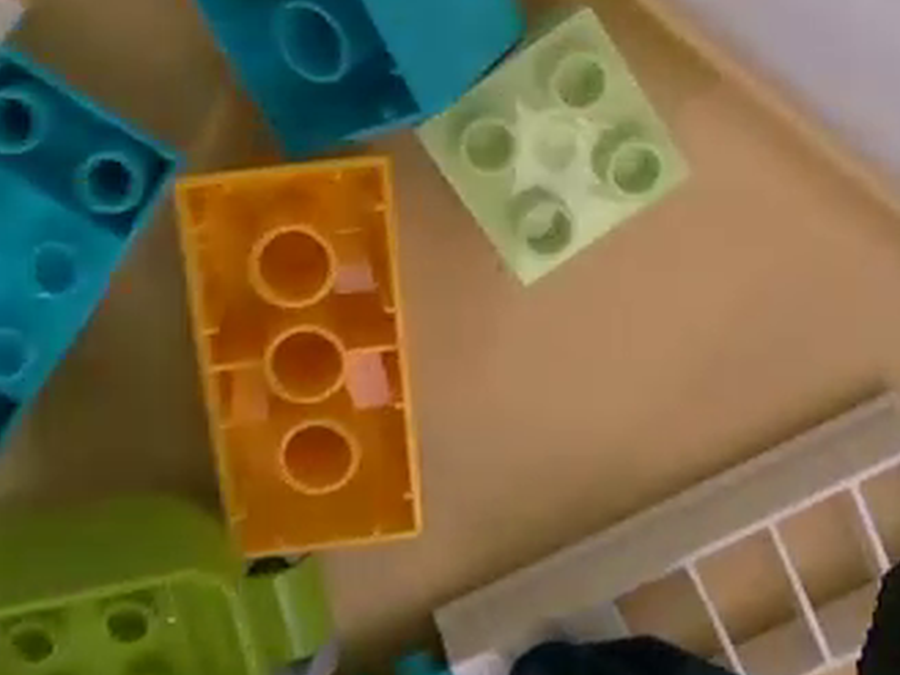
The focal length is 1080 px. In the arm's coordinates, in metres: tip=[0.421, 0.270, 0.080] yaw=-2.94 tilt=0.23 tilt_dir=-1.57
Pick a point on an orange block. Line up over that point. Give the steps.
Orange block: pixel (300, 355)
Going straight down, the gripper lands at: (333, 345)
Offset right in the picture ≈ -0.005 m
Offset up in the picture ≈ -0.002 m
Picture right, in the arm's axes = (cos(yaw), sin(yaw)) = (cos(-2.94), sin(-2.94)) = (-0.980, -0.200)
Picture up, in the arm's axes = (-sin(yaw), cos(yaw)) = (0.200, -0.980)
Move = offset right × picture right + offset up × picture up = -0.005 × (-0.980, -0.200) + (-0.002) × (0.200, -0.980) = (0.004, 0.003) m
New position = tip + move = (0.421, 0.270) + (0.004, 0.003) = (0.425, 0.273) m
Distance to move = √(0.004² + 0.003²) = 0.005 m
Lined up to begin with (within 0.02 m)? 0.005 < 0.02, so yes
